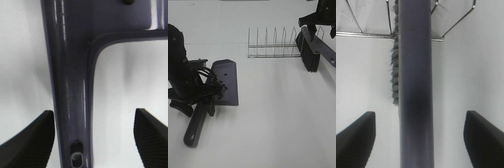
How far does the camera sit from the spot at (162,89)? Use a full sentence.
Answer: The camera sees the spot at (162,89) at a depth of 151 millimeters.
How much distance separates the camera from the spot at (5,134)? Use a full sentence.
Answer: The spot at (5,134) has a depth from the camera of 148 millimeters.
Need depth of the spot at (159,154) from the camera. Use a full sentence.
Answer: The scene depth at the spot at (159,154) is 83 millimeters.
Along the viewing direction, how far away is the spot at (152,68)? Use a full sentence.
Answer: The spot at (152,68) appears at a camera distance of 141 millimeters.
